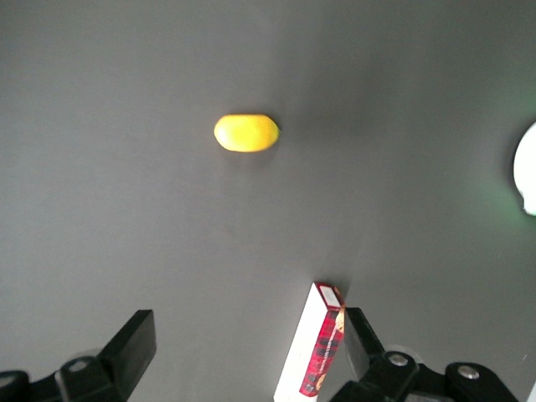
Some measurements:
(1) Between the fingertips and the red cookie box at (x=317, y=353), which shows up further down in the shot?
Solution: the red cookie box at (x=317, y=353)
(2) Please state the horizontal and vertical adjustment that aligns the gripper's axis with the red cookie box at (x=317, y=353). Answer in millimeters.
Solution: 85 millimeters to the right, then 221 millimeters down
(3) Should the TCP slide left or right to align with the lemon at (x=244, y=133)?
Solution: left
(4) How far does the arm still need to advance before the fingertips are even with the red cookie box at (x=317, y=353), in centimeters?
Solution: 29.1 centimeters
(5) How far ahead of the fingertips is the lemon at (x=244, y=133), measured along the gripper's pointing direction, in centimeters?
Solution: 28.0 centimeters
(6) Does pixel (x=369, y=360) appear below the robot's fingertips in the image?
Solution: yes
